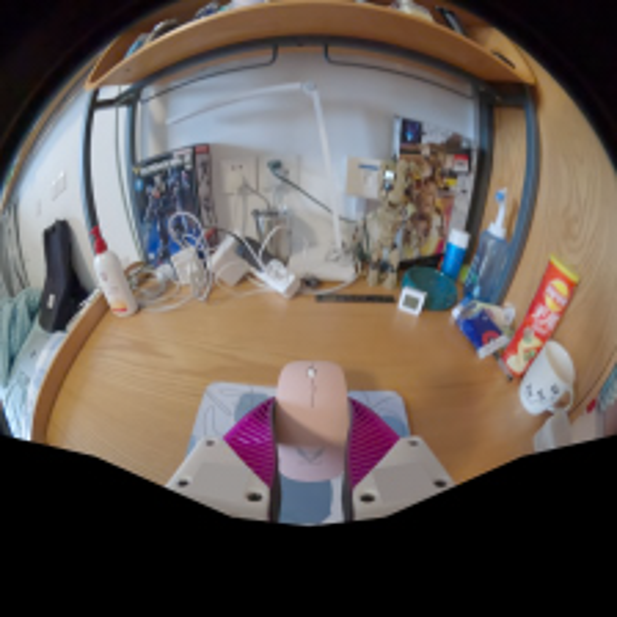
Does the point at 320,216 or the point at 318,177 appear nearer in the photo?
the point at 318,177

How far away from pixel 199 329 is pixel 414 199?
0.498 metres

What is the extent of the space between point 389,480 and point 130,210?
2.526 ft

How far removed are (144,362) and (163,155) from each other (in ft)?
1.431

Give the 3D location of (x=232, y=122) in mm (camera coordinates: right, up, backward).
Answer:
(-176, 426, -408)

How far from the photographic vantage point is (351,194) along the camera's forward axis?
1.556 ft

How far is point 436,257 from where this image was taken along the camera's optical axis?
525mm

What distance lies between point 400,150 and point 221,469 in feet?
1.742

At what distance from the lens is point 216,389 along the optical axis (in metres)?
0.297

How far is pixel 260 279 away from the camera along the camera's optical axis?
51.2 centimetres

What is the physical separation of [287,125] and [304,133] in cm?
4.3

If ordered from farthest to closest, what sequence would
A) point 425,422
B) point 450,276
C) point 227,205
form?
1. point 227,205
2. point 450,276
3. point 425,422

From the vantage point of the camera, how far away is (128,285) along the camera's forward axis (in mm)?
391

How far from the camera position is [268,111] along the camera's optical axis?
397mm

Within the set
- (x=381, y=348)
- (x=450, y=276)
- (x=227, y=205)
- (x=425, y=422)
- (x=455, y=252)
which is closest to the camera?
(x=425, y=422)

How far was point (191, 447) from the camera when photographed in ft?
0.741

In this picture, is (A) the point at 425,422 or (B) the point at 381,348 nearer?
(A) the point at 425,422

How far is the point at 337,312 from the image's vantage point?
1.417 ft

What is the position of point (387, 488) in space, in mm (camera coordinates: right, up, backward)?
(27, -64, -63)

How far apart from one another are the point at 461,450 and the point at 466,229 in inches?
19.47

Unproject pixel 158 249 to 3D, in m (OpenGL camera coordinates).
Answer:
(-0.393, 0.152, -0.526)

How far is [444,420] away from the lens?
0.255m

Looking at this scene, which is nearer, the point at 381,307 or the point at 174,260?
the point at 381,307
